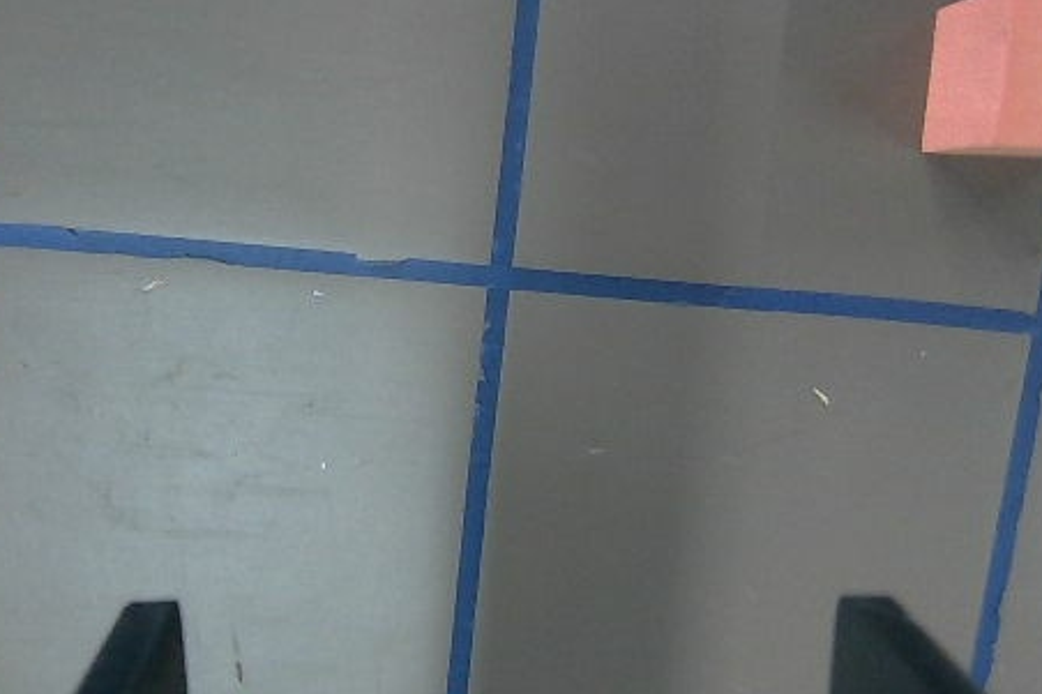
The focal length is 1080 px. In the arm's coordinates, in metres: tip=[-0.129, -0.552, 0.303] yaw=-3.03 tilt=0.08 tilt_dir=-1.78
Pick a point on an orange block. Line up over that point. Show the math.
Orange block: at (1038, 58)
Spot straight below the gripper: (453, 355)
Error right in the picture ≈ 0.216 m
Error up in the picture ≈ 0.117 m
Picture right, in the arm's axes = (cos(yaw), sin(yaw)) = (cos(-3.03), sin(-3.03)) = (-0.994, -0.111)
Picture up, in the arm's axes = (-sin(yaw), cos(yaw)) = (0.111, -0.994)
Move = error right × picture right + error up × picture up = 0.216 × (-0.994, -0.111) + 0.117 × (0.111, -0.994) = (-0.202, -0.140) m
Goal = tip + move = (-0.129, -0.552) + (-0.202, -0.140) = (-0.331, -0.692) m
Distance to move = √((-0.202)² + (-0.140)²) = 0.246 m
Lined up before the move (within 0.02 m)? 0.246 ≥ 0.02, so no
